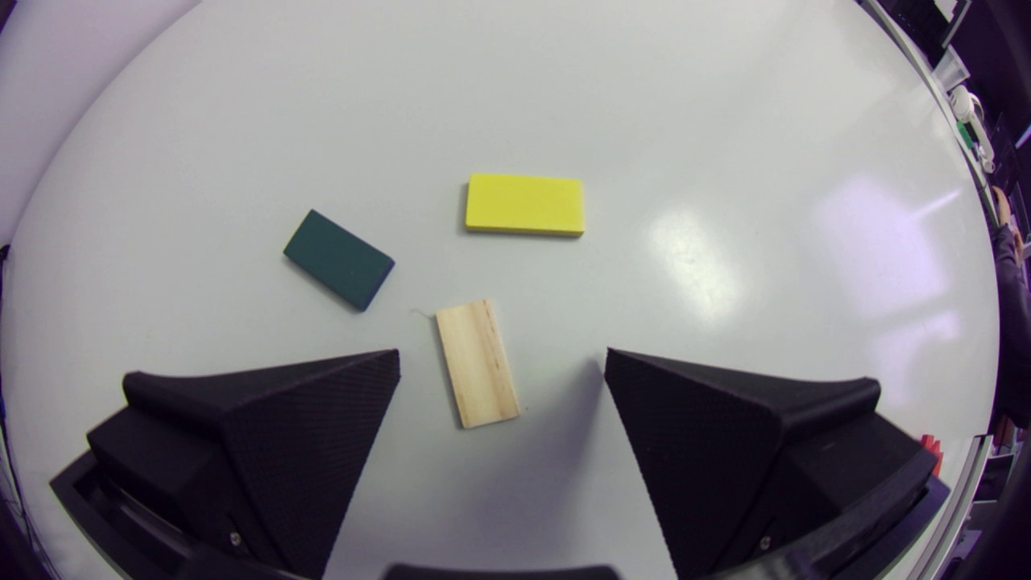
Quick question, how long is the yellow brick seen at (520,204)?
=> approx. 1.6 in
